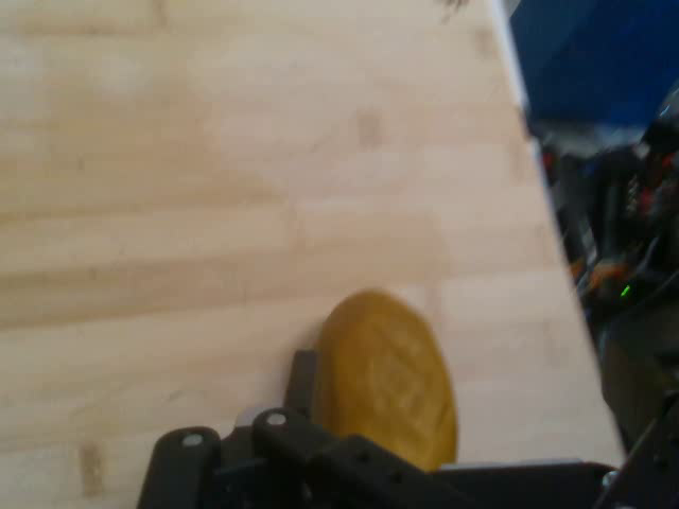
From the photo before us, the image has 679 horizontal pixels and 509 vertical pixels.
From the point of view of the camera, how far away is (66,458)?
230 mm

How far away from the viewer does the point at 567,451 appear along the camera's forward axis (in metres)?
0.273

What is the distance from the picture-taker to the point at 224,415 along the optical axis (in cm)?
24.4

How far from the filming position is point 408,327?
22.3 cm

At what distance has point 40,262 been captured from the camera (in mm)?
250

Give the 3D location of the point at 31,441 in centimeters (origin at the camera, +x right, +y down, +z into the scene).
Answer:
(-10.9, 6.7, 23.0)

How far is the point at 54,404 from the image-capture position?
23.5 centimetres

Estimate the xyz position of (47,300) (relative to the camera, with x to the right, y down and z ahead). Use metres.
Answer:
(-0.111, 0.018, 0.246)

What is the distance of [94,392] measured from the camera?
9.41 inches

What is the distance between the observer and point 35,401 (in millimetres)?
234

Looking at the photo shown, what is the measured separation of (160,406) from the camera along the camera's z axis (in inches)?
9.53
